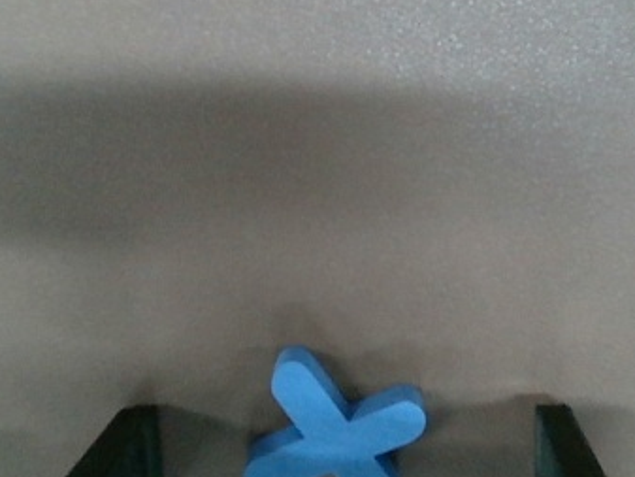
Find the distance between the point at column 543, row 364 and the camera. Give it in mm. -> 146
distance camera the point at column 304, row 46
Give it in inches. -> 5.3
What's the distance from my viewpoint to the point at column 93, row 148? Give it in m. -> 0.141
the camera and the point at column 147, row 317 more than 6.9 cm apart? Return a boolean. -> True
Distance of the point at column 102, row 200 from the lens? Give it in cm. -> 14.3
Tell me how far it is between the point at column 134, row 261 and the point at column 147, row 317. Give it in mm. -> 11
